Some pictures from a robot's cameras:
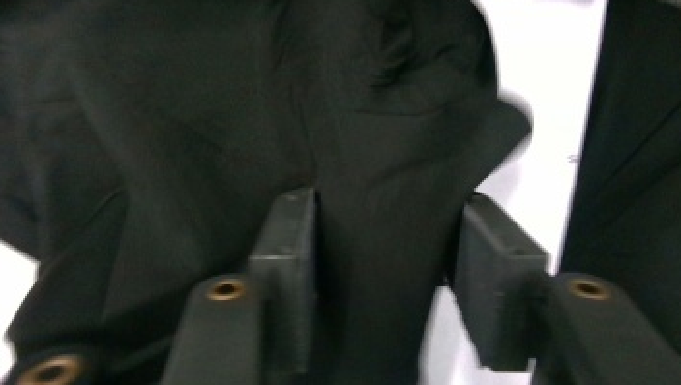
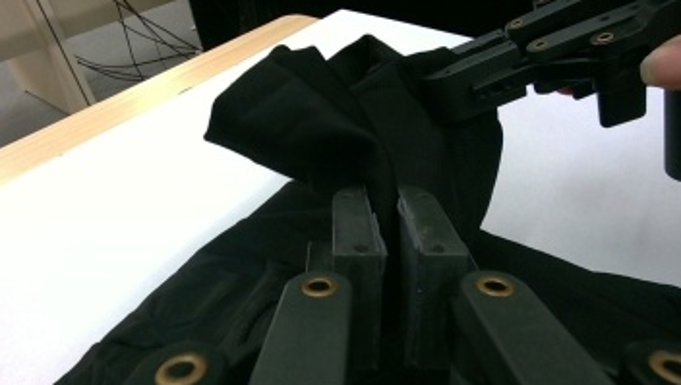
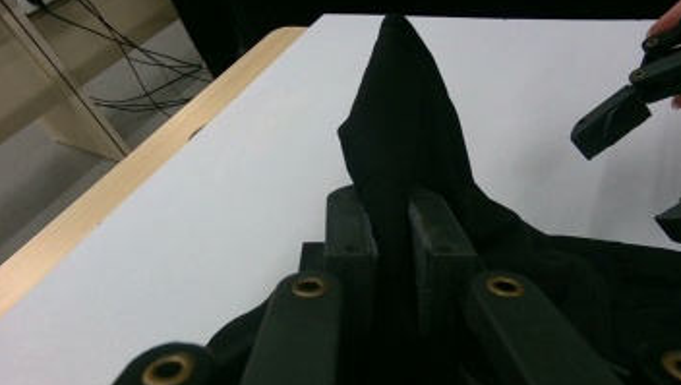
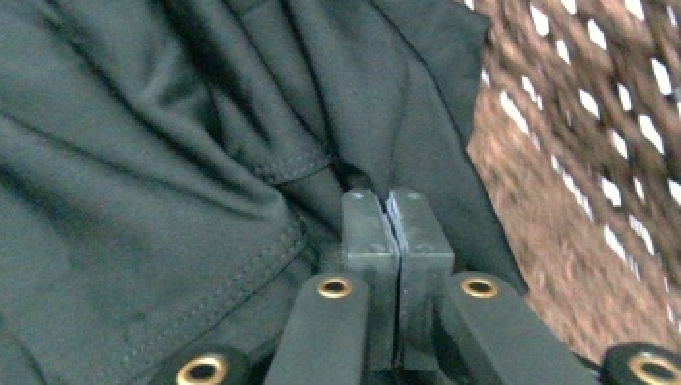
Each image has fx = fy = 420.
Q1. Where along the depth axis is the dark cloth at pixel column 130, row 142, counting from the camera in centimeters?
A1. Along the camera's viewing axis, the dark cloth at pixel column 130, row 142 is 11.2cm out.

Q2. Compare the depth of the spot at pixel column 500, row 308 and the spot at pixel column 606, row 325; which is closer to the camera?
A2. Of the spot at pixel column 500, row 308 and the spot at pixel column 606, row 325, the lower depth value goes to the spot at pixel column 500, row 308.

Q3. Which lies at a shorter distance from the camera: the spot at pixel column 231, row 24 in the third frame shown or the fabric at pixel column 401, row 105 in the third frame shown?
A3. Measured from the camera, the closer of the spot at pixel column 231, row 24 in the third frame shown and the fabric at pixel column 401, row 105 in the third frame shown is the fabric at pixel column 401, row 105 in the third frame shown.

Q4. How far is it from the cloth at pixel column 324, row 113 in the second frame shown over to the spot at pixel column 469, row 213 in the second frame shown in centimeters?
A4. The real-world distance between the cloth at pixel column 324, row 113 in the second frame shown and the spot at pixel column 469, row 213 in the second frame shown is approximately 9.6cm.

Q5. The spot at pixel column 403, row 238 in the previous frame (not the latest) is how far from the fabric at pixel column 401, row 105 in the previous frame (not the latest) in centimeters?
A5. Measured point to point, the fabric at pixel column 401, row 105 in the previous frame (not the latest) and the spot at pixel column 403, row 238 in the previous frame (not the latest) are 5.1cm apart.

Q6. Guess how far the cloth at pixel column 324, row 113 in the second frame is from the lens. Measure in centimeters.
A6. The cloth at pixel column 324, row 113 in the second frame appears at a camera distance of 11.6cm.

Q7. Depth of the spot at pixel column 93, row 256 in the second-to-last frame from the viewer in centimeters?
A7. The spot at pixel column 93, row 256 in the second-to-last frame sits 36.6cm from the camera.

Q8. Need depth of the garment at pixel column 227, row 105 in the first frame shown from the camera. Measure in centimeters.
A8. Relative to the camera, the garment at pixel column 227, row 105 in the first frame shown sits at a depth of 13.5cm.

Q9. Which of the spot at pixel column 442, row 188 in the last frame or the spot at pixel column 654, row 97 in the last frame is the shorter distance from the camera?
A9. The spot at pixel column 442, row 188 in the last frame and the spot at pixel column 654, row 97 in the last frame differ in depth, and the closer of them is the spot at pixel column 654, row 97 in the last frame.

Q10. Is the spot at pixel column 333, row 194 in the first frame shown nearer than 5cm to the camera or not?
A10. No.

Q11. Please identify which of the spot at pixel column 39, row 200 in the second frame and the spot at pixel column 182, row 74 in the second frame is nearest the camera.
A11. Measured from the camera, the closer of the spot at pixel column 39, row 200 in the second frame and the spot at pixel column 182, row 74 in the second frame is the spot at pixel column 39, row 200 in the second frame.

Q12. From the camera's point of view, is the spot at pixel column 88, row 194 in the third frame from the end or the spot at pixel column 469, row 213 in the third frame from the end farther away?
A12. Of the spot at pixel column 469, row 213 in the third frame from the end and the spot at pixel column 88, row 194 in the third frame from the end, the one sitting further away is the spot at pixel column 88, row 194 in the third frame from the end.

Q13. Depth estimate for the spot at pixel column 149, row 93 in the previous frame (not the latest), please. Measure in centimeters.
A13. Measured from the camera, the spot at pixel column 149, row 93 in the previous frame (not the latest) is 199.5cm away.

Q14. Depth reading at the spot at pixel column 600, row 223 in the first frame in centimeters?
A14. The camera depth at the spot at pixel column 600, row 223 in the first frame is 18.8cm.

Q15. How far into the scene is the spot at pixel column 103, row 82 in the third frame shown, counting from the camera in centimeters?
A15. Measured from the camera, the spot at pixel column 103, row 82 in the third frame shown is 218.5cm away.

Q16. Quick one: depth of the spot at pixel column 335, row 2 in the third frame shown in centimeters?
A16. The distance between the camera and the spot at pixel column 335, row 2 in the third frame shown comes out to 120.6cm.

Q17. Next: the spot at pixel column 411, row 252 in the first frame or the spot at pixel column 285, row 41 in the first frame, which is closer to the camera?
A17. Of the spot at pixel column 411, row 252 in the first frame and the spot at pixel column 285, row 41 in the first frame, the shallower in depth is the spot at pixel column 411, row 252 in the first frame.

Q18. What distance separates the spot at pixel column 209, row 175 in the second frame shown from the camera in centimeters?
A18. The estimated depth of the spot at pixel column 209, row 175 in the second frame shown from the camera is 32.9cm.

